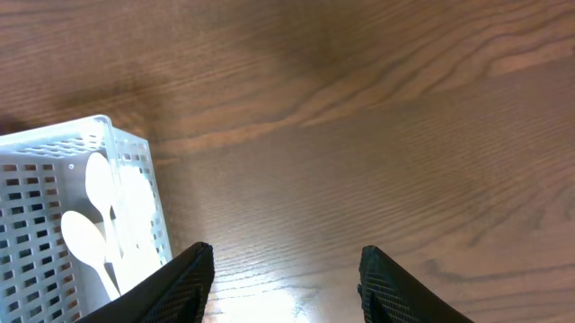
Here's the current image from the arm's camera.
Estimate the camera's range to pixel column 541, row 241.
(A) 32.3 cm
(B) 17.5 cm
A
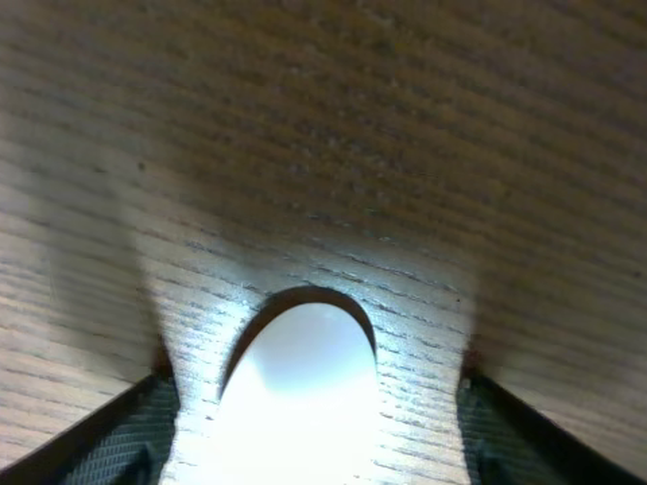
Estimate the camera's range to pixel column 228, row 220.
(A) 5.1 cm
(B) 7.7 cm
B
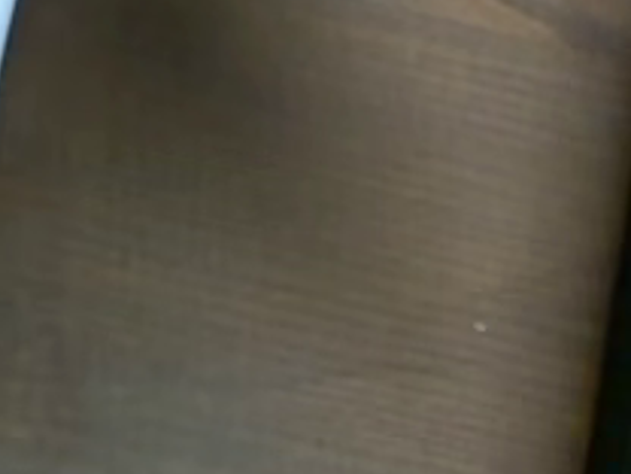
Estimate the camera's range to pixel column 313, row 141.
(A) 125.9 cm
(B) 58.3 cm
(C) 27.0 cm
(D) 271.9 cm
C
